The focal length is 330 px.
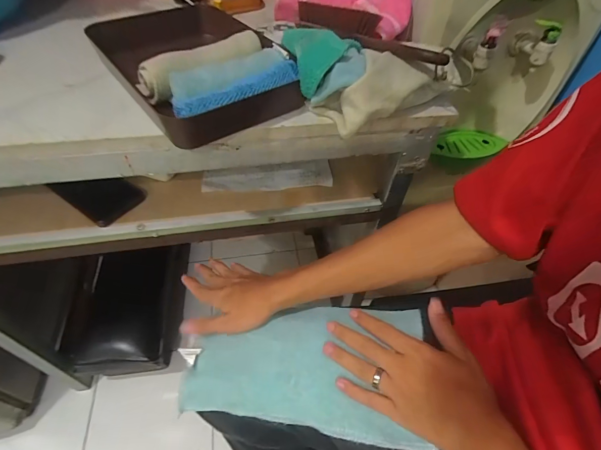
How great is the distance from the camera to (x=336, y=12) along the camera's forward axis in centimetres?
46.2

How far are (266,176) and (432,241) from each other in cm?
30.3

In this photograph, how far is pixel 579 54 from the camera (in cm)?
54.0

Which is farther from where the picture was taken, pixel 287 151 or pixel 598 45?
pixel 598 45

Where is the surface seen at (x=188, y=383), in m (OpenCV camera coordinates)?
(-0.131, 0.186, 0.389)

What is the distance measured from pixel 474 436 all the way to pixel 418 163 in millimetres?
327

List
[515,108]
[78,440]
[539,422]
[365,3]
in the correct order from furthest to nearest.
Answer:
[78,440], [515,108], [365,3], [539,422]

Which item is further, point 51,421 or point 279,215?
point 51,421

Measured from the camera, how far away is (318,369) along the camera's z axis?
0.359m

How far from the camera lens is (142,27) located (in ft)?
1.500

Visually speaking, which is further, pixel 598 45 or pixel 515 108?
pixel 515 108

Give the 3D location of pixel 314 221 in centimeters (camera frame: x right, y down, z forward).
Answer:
(2.2, -0.6, 52.2)

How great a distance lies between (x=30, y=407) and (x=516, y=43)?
1.328m

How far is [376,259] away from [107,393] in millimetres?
896

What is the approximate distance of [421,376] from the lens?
11.85 inches

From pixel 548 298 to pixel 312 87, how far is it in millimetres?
303

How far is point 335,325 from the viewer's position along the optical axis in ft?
1.218

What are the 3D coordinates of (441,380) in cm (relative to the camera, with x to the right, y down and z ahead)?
(12.2, 13.5, 28.9)

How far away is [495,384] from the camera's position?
296 millimetres

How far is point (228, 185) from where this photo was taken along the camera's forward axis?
0.531 m

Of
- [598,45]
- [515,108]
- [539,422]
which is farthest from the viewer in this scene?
[515,108]

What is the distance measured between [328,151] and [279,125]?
75 millimetres

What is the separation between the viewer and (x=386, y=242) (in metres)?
0.356
